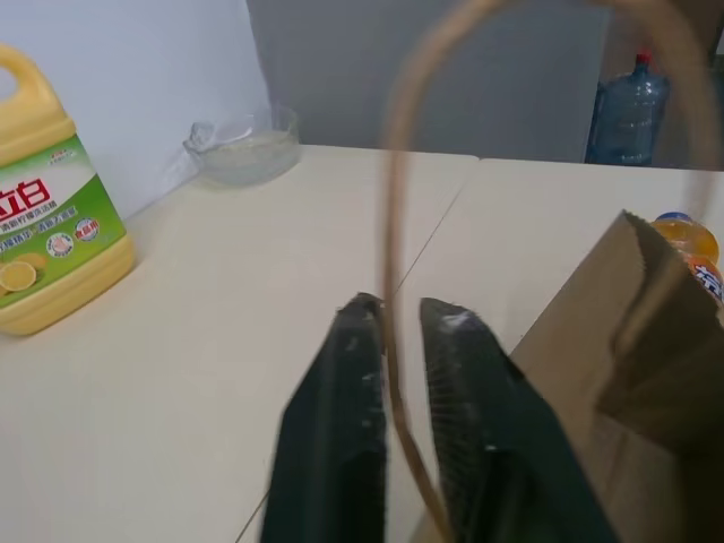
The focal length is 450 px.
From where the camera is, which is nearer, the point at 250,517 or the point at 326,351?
the point at 326,351

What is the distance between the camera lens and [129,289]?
17.84 inches

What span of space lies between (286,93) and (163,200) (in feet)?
0.968

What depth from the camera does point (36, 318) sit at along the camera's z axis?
40.1cm

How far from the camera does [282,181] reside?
2.023ft

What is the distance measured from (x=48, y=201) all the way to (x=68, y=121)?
73mm

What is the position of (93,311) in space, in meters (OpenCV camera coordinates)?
(-0.259, 0.035, 0.430)

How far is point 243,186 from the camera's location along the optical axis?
61.5 centimetres

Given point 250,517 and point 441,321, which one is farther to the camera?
point 250,517

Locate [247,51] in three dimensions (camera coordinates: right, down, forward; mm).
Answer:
(-185, -361, 718)

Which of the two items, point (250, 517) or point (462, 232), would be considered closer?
point (250, 517)

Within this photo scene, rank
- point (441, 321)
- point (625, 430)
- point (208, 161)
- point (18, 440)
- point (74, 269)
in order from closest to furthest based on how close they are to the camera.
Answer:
point (441, 321), point (625, 430), point (18, 440), point (74, 269), point (208, 161)

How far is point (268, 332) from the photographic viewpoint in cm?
37.2

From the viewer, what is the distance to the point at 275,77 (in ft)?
2.472

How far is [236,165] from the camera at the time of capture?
0.585 meters

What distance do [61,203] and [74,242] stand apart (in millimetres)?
37

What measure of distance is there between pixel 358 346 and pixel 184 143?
620 millimetres

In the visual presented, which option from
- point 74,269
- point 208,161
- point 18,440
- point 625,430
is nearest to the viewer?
point 625,430

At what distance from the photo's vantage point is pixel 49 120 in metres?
0.376

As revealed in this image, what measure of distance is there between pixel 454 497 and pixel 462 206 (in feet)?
1.467

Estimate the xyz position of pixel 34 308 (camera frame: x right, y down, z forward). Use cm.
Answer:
(-29.1, 2.9, 39.6)

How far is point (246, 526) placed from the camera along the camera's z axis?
24.6 centimetres
